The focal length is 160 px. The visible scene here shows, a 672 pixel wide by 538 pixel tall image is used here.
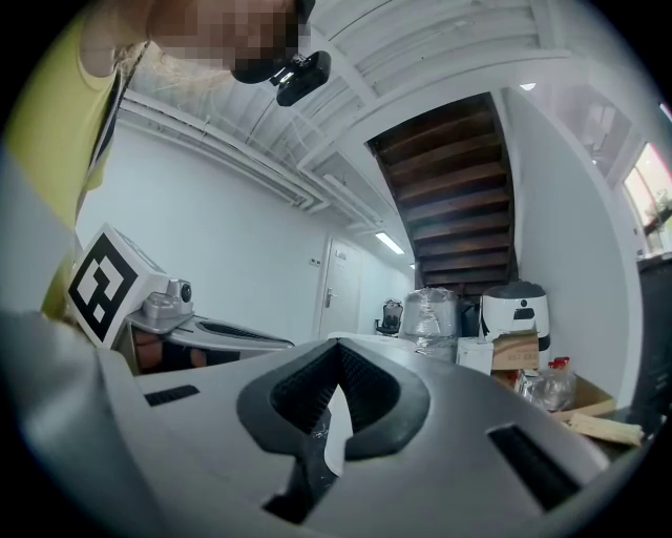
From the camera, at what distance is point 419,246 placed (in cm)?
209.5

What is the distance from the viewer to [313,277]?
2.54 m

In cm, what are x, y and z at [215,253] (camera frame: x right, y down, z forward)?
(-138.6, -13.7, 153.9)

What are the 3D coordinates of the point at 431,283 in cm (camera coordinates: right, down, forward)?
(145.2, 27.0, 225.9)

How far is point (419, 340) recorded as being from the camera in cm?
130.3

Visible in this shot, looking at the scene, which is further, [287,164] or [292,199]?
[292,199]

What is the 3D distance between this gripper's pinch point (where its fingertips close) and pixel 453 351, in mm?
1534

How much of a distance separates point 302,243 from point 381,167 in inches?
60.75

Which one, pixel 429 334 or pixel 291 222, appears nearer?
pixel 429 334

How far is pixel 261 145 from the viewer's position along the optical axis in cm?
155.7

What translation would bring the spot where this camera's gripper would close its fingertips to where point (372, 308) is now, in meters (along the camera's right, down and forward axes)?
(0.863, 1.008, 3.722)

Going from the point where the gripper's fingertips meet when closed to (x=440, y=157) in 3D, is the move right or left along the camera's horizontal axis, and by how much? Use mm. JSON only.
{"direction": "right", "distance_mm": 996}

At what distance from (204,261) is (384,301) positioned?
419.9 cm

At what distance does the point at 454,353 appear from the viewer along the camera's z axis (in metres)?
1.06

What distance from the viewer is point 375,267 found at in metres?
4.01

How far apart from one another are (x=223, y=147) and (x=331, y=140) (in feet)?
4.00

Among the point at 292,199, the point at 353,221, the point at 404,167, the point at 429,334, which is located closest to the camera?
the point at 429,334

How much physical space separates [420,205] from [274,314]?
232.5 centimetres

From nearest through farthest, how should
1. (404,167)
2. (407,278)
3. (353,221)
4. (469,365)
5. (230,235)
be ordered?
(469,365) < (404,167) < (230,235) < (353,221) < (407,278)

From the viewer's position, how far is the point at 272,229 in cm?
207.5

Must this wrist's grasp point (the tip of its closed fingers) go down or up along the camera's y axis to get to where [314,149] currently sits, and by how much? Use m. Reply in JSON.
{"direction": "up", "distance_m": 1.229}

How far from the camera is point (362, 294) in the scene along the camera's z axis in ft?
11.59

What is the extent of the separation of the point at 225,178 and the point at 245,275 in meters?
1.28

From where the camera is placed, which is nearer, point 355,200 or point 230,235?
point 230,235

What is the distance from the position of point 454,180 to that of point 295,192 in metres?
1.93

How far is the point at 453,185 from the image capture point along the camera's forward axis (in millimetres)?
1313

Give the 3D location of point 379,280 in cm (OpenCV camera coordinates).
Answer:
(111.8, 38.0, 415.9)
